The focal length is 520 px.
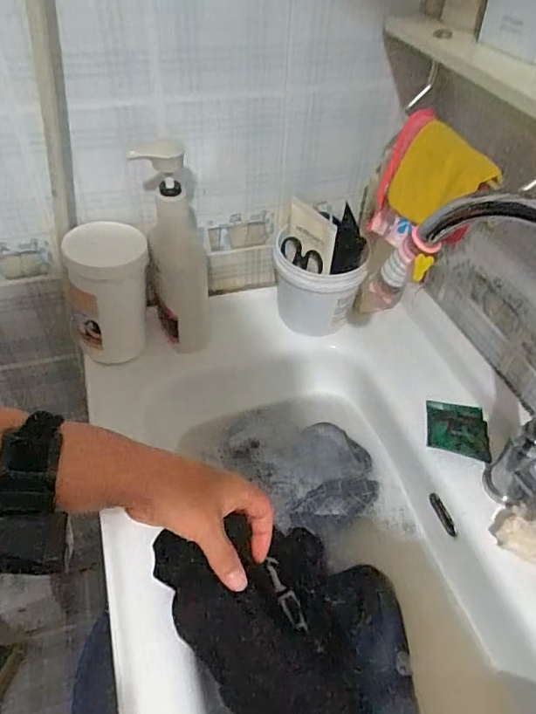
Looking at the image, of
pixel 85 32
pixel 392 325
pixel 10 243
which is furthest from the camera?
pixel 392 325

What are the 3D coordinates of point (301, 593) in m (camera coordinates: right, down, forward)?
(0.037, 0.260, 0.567)

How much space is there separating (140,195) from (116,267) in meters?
0.12

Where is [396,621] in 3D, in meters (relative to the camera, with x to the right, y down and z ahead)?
(0.138, 0.283, 0.554)

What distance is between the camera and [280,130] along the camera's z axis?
2.024ft

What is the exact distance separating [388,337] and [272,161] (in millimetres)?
284

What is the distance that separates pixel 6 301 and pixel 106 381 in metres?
0.17

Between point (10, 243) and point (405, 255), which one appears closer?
point (405, 255)

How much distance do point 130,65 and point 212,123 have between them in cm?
10.3

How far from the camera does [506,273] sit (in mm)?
594

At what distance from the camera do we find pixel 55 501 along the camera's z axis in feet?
1.09

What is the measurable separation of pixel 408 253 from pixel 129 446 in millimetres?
292

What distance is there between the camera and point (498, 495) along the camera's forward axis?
56.5 centimetres

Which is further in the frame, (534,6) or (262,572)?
(262,572)

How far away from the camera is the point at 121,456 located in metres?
0.36

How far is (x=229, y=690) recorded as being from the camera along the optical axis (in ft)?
1.62

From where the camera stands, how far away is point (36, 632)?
3.751ft

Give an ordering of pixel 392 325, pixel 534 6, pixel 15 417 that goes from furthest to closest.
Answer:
pixel 392 325 > pixel 534 6 > pixel 15 417

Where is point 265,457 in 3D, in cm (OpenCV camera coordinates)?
(-0.3, 13.5, 69.0)

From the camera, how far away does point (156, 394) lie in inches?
28.65

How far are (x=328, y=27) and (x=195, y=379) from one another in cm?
45.5

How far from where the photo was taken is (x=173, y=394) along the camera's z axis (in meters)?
0.73

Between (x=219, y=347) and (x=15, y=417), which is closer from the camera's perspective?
(x=15, y=417)
